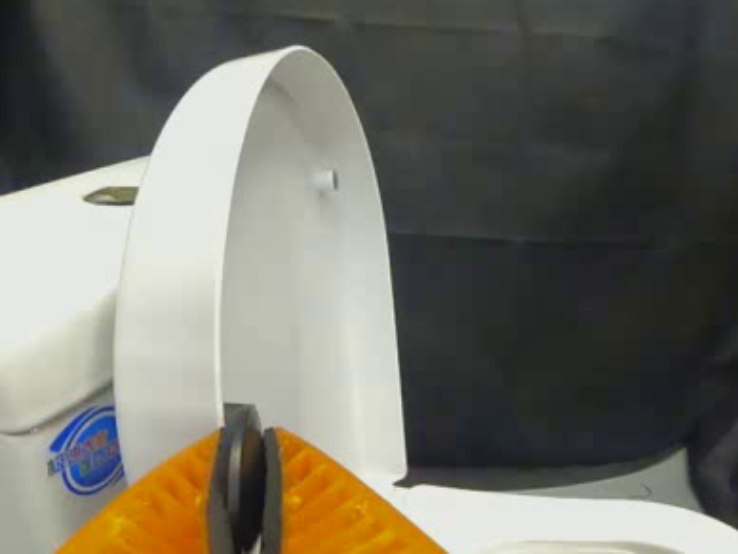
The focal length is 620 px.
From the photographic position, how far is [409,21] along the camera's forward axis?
846mm

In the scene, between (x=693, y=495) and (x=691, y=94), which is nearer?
(x=691, y=94)

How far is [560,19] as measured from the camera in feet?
2.856

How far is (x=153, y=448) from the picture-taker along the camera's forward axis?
14.4cm

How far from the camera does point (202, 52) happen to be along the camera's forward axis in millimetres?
823

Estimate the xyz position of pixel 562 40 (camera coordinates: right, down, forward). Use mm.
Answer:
(316, -405, 880)

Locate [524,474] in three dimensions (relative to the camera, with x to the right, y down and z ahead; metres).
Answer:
(0.322, 0.464, 1.187)

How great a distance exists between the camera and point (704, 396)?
1165mm

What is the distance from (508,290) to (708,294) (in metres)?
0.426

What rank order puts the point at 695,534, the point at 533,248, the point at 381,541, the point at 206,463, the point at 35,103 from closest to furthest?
the point at 381,541 < the point at 206,463 < the point at 695,534 < the point at 35,103 < the point at 533,248

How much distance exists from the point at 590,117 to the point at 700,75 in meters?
0.249

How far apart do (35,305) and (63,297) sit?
0.011 metres

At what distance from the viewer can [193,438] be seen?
0.143 m

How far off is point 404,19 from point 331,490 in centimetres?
86.7

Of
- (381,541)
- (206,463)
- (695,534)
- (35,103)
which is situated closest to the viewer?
(381,541)

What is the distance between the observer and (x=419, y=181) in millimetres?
923

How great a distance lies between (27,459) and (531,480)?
3.835 ft

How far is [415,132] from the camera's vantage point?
89.8cm

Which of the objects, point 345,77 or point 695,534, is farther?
point 345,77

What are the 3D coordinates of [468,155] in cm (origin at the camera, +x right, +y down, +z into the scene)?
(15.4, -20.6, 91.9)

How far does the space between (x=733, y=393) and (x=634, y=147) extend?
2.207 feet

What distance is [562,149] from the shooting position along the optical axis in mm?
935

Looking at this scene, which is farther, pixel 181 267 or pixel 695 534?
pixel 695 534
